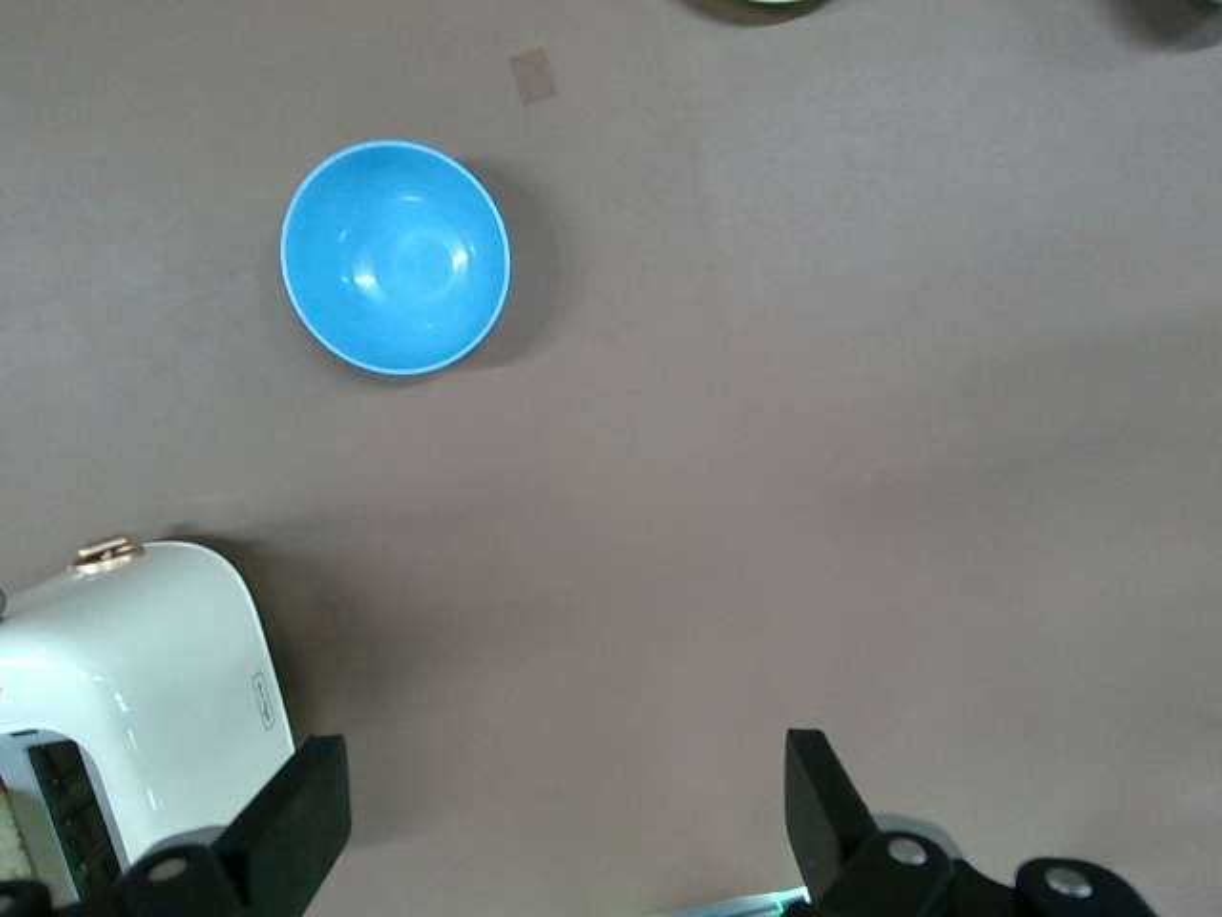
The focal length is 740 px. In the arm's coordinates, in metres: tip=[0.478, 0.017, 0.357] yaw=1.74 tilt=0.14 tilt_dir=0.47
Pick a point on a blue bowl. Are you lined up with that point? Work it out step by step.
Blue bowl: at (392, 239)
Spot straight below the gripper: (579, 440)
Gap right in the picture ≈ -0.116 m
Gap up in the picture ≈ 0.136 m
Picture right, in the arm's axes = (cos(yaw), sin(yaw)) = (cos(1.74), sin(1.74)) = (-0.168, 0.986)
Picture up, in the arm's axes = (-sin(yaw), cos(yaw)) = (-0.986, -0.168)
Move = gap right * picture right + gap up * picture up = -0.116 * (-0.168, 0.986) + 0.136 * (-0.986, -0.168) = (-0.115, -0.137) m
Target = tip + move = (0.478, 0.017) + (-0.115, -0.137) = (0.363, -0.120) m
Length of the move = sqrt((-0.115)^2 + (-0.137)^2) = 0.179 m
Lined up (within 0.02 m)? 0.179 >= 0.02, so no
